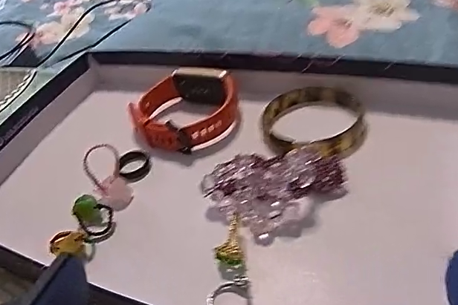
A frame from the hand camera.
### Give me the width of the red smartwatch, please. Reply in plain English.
I'd say 69mm.

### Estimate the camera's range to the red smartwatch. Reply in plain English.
Approximately 302mm.

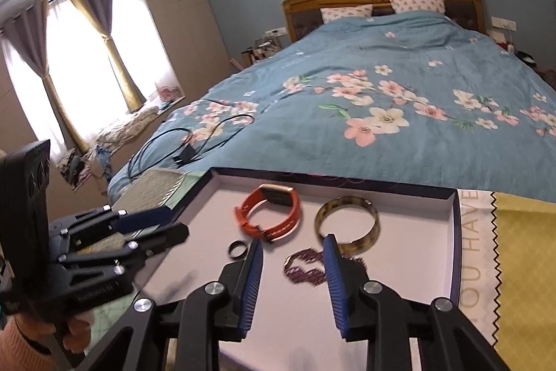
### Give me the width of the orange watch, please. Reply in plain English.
I'd say 66mm.

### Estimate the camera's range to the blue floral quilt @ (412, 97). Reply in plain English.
Approximately 556mm.

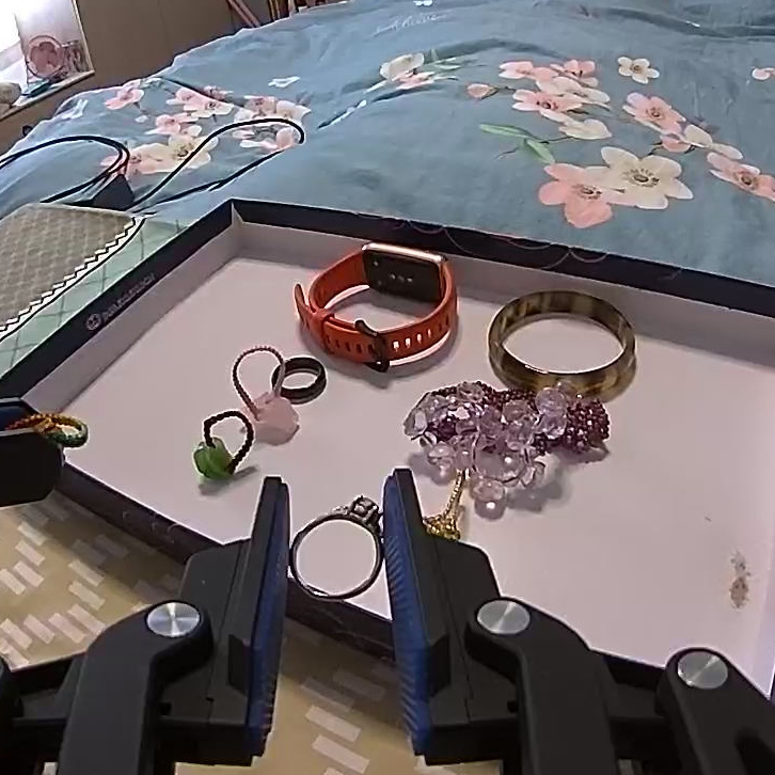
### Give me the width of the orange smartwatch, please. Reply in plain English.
I'd say 67mm.

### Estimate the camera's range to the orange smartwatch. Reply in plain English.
Approximately 306mm.

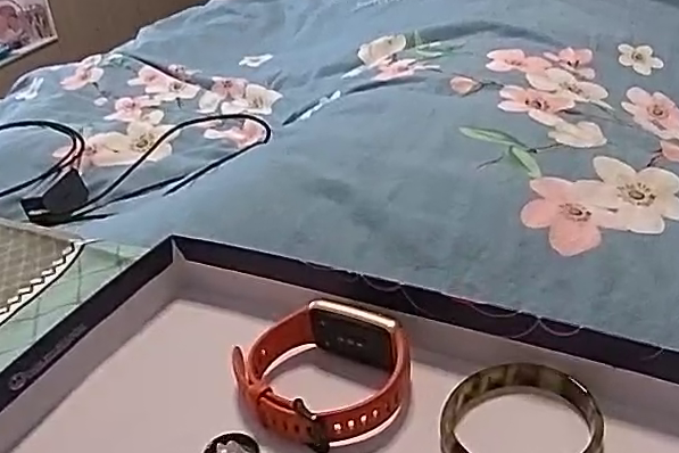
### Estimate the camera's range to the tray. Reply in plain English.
Approximately 297mm.

